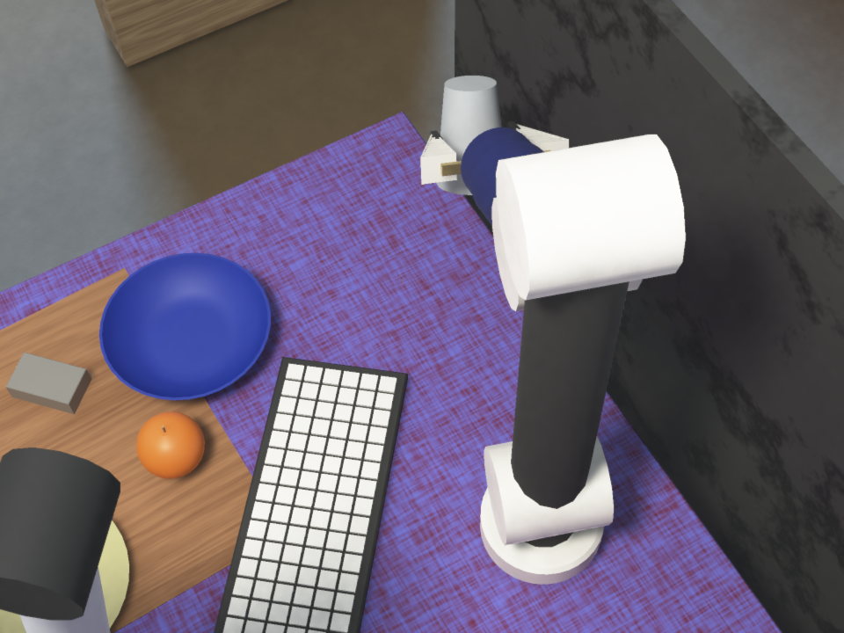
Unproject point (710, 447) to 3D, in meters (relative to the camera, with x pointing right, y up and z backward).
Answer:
(0.297, -0.135, -1.313)

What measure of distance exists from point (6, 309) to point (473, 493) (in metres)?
0.536

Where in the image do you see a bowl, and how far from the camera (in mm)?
(185, 326), 1332 mm

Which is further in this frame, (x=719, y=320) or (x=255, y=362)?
(x=255, y=362)

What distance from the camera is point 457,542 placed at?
47.58 inches

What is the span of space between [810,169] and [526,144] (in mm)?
237

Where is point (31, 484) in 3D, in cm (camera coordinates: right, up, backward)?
(-19.1, -8.2, -62.4)

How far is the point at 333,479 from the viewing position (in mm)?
1226

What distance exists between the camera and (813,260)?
0.979 m

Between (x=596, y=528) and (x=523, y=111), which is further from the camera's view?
(x=523, y=111)

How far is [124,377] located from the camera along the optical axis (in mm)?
1272

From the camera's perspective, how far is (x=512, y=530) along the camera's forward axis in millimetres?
1093

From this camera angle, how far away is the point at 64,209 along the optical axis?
2452 millimetres

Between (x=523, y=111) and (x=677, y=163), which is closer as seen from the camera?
(x=677, y=163)

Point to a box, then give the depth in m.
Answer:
[48, 382], 1.278 m

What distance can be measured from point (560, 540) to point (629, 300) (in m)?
0.294

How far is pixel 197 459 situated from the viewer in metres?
1.222

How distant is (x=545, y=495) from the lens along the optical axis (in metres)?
1.068

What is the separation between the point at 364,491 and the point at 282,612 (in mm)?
138
